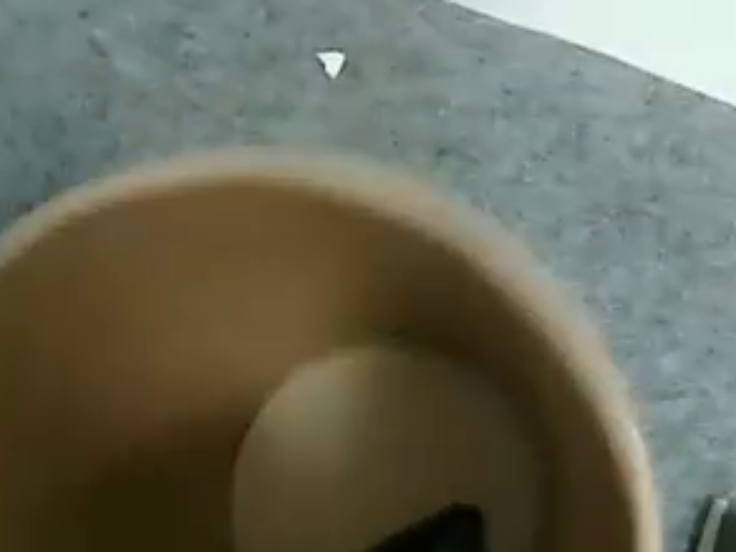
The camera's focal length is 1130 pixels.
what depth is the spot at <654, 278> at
The spot at <654, 278> sits about 38.1 cm away.
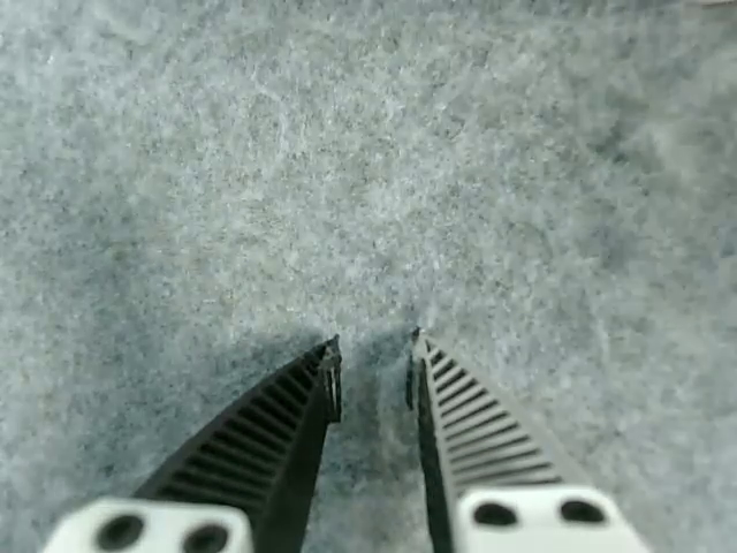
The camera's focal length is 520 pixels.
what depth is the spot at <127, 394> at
The spot at <127, 394> sits about 14.0 cm away.
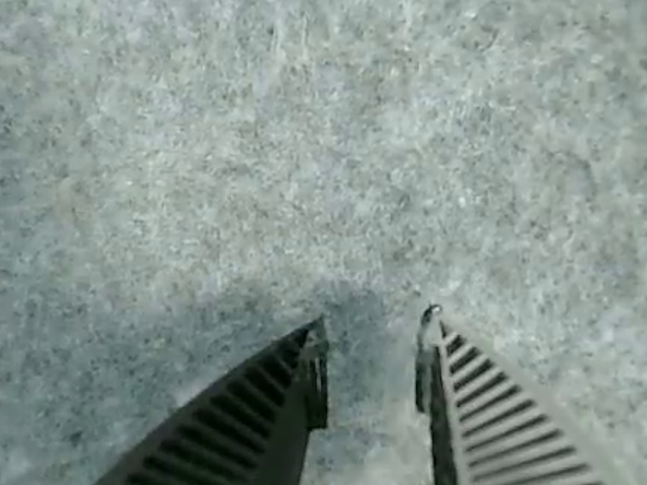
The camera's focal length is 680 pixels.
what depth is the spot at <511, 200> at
The spot at <511, 200> sits about 13.2 cm away.
